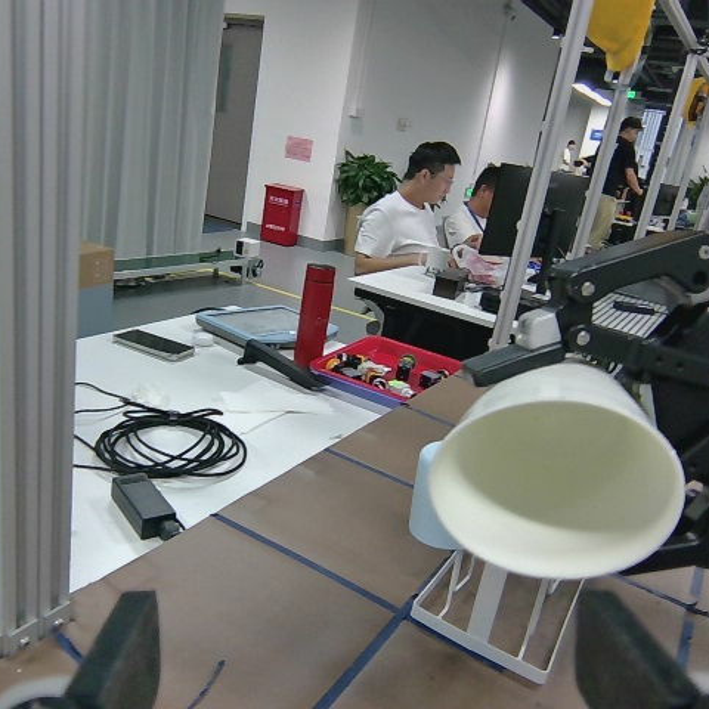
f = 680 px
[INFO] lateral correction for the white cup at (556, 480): right
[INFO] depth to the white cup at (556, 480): 10.5 in
